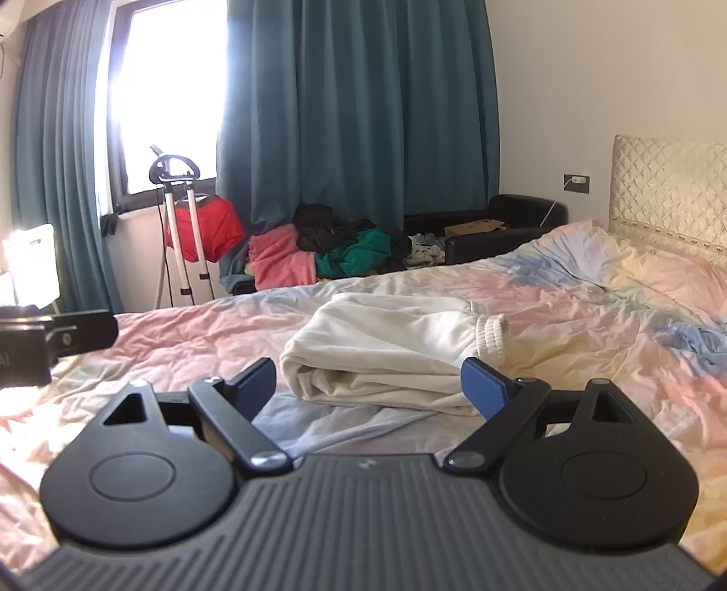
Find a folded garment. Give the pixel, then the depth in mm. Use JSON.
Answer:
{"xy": [386, 345], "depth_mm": 477}

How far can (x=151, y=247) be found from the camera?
1.582m

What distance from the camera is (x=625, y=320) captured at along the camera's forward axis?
56.4 centimetres

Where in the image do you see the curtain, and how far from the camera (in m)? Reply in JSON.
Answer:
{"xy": [355, 113], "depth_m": 1.619}

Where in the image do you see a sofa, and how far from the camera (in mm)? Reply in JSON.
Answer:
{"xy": [522, 207], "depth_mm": 1659}

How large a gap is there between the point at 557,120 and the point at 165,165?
1748mm

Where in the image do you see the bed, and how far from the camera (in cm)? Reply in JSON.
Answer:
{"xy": [590, 318], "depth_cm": 60.2}

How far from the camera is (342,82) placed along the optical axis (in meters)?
1.547

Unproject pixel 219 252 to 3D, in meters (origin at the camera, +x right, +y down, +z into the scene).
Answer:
(-0.666, -0.136, 1.391)

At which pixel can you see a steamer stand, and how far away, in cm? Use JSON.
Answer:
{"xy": [197, 229], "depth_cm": 129.6}

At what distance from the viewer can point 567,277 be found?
82.4cm

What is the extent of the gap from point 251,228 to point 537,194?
4.900 feet

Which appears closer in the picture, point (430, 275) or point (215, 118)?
point (430, 275)

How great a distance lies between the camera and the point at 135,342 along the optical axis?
574 mm

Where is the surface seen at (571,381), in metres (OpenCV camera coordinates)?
(0.312, 0.151, 0.444)

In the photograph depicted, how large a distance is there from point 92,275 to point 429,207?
77.69 inches

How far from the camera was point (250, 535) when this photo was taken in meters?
0.038

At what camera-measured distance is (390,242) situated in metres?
1.364

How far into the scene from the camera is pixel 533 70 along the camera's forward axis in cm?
138.3

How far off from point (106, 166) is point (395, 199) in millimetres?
1718

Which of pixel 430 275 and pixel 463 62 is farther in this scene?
pixel 463 62

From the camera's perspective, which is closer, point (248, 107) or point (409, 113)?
point (248, 107)

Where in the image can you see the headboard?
(668, 191)
